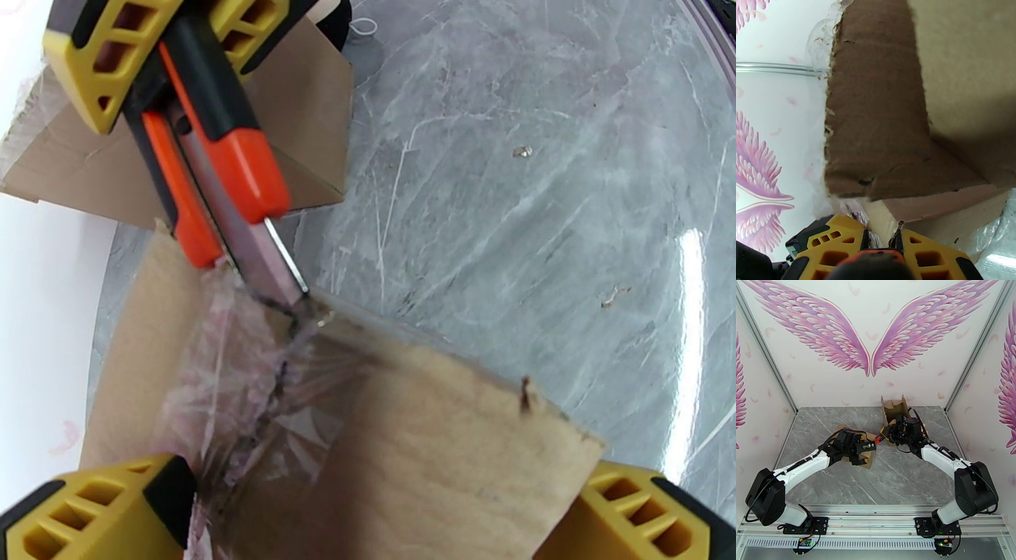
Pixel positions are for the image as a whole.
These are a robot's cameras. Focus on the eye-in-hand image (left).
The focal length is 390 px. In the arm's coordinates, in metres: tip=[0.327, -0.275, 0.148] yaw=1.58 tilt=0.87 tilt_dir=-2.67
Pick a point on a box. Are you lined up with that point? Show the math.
Box: pixel (432, 443)
Spot straight below the gripper: (368, 479)
Error right in the picture ≈ 0.023 m
Error up in the picture ≈ 0.014 m
Picture right, in the arm's axes = (cos(yaw), sin(yaw)) = (cos(1.58), sin(1.58)) = (-0.009, 1.000)
Picture up, in the arm's axes = (-sin(yaw), cos(yaw)) = (-1.000, -0.009)
Move = error right × picture right + error up × picture up = 0.023 × (-0.009, 1.000) + 0.014 × (-1.000, -0.009) = (-0.014, 0.023) m
New position = tip + move = (0.327, -0.275) + (-0.014, 0.023) = (0.313, -0.252) m
Length of the move = √((-0.014)² + 0.023²) = 0.027 m
Lined up (within 0.02 m)? 0.027 ≥ 0.02, so no
